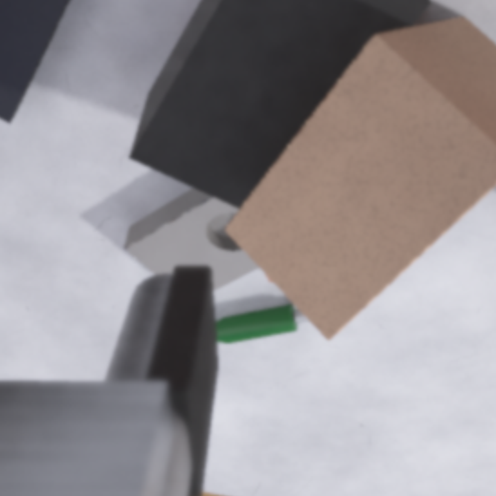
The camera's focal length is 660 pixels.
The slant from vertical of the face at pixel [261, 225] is 54°.
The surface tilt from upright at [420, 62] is 1°.
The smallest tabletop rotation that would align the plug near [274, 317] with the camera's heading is 69°.
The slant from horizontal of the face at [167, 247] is 0°.
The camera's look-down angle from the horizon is 45°.
